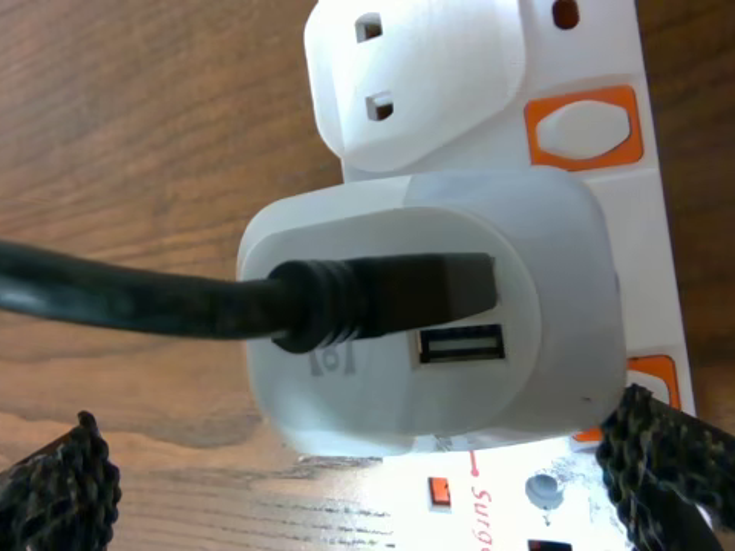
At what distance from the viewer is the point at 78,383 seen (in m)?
0.197

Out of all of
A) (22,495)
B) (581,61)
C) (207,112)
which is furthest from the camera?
(207,112)

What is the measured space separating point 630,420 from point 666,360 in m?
0.022

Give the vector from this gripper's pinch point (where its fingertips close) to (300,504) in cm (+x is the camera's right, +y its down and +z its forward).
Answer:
(-1.6, 4.0, 6.5)

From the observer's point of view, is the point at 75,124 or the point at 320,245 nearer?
the point at 320,245

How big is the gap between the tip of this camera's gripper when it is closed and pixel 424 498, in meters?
0.033

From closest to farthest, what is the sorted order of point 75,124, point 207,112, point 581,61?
1. point 581,61
2. point 207,112
3. point 75,124

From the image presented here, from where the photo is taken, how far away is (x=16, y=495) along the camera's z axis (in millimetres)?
70

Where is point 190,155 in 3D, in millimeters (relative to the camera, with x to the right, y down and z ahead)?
(-61, -42, 168)

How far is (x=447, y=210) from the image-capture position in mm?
75

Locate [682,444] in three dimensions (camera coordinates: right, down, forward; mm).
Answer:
(47, 25, 76)

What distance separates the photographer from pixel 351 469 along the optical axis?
15.2cm

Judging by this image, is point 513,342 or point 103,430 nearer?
point 513,342

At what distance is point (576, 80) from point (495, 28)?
0.063 ft

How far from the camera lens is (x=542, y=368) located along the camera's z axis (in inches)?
2.89

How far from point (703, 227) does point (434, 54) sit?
7.2 cm

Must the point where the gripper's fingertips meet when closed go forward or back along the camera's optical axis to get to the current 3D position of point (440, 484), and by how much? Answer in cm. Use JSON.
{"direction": "forward", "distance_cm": 1.9}

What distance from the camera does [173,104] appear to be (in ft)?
0.556

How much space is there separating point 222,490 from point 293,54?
5.81 inches

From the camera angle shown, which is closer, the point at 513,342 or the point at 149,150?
the point at 513,342

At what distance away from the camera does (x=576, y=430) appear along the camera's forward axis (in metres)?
0.079

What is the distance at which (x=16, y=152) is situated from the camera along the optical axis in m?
0.204

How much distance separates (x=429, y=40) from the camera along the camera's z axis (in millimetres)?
106

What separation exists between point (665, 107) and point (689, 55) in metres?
0.012

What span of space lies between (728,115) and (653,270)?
0.042m

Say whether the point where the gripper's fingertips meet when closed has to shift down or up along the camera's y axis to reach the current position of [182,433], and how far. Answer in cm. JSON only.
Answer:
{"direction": "down", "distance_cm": 2.3}

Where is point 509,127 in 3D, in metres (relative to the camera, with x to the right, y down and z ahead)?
(0.029, -0.030, 0.102)
